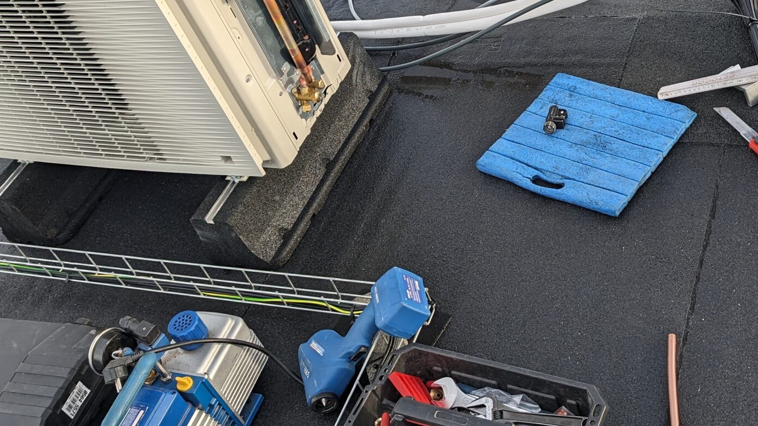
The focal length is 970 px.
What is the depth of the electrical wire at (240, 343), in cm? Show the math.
Endpoints: (153, 346), (300, 376)
Actual size ≈ 26.2 cm
Size in the image = √((300 − 153)² + (376 − 346)²) = 150 px
Depth = focal length × actual size / size in the image = 970 × 26.2 / 150 = 169.4 cm
